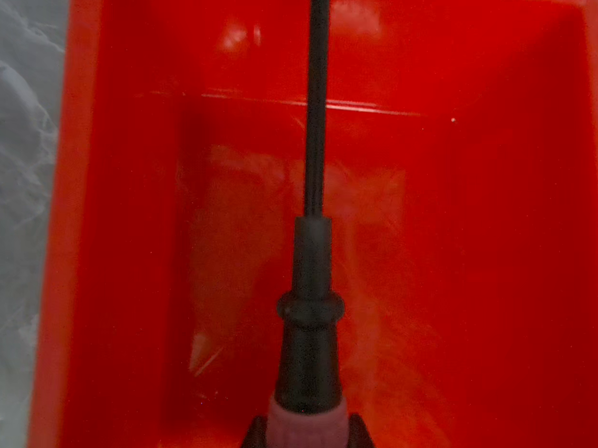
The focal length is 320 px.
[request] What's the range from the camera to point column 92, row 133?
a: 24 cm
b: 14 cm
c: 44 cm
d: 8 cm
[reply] d
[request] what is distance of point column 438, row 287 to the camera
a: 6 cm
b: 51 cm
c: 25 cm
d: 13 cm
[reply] d
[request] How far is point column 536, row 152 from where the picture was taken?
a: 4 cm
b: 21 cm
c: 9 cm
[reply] c
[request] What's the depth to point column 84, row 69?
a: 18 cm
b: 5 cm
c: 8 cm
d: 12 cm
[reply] c
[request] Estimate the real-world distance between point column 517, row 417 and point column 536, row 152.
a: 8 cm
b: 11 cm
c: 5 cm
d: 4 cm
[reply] a
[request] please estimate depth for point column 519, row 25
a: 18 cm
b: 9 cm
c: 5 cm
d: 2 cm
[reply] b
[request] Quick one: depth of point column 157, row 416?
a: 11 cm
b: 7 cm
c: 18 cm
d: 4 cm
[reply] a
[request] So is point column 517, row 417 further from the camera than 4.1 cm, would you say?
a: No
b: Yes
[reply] b
